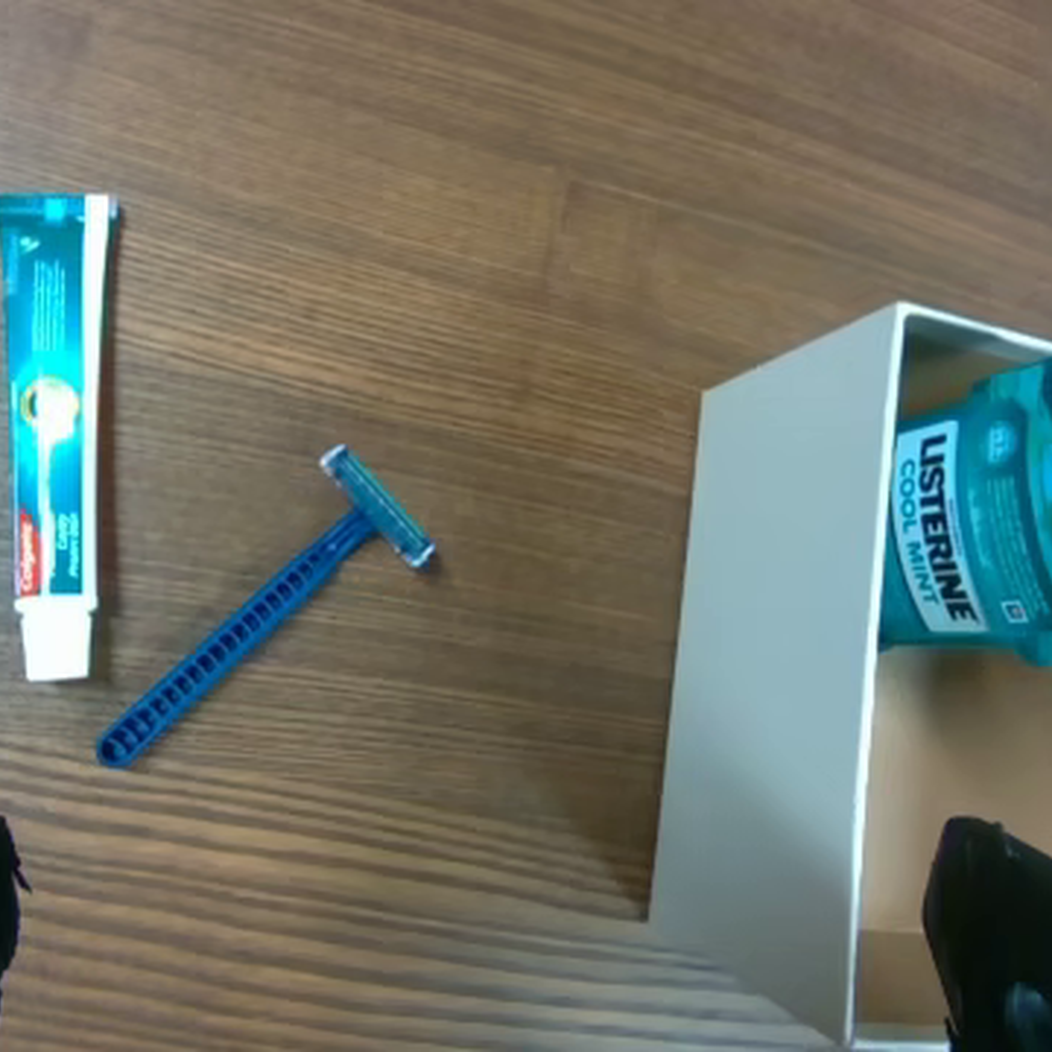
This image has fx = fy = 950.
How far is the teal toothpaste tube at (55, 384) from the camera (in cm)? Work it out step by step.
Physical span ≈ 14.2 cm
Endpoints: (55, 194), (55, 679)
Span in the image = 679 - 194 = 485 px
Distance = focal length * physical span / span in the image = 950 * 14.2 / 485 = 27.8 cm
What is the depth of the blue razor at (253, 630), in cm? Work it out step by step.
Physical span ≈ 11.0 cm
Endpoints: (118, 766), (391, 493)
Span in the image = sqrt((391 - 118)^2 + (766 - 493)^2) = 386 px
Distance = focal length * physical span / span in the image = 950 * 11.0 / 386 = 27.1 cm
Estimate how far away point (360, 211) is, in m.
0.313
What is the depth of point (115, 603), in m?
0.278
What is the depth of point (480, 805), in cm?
30.2
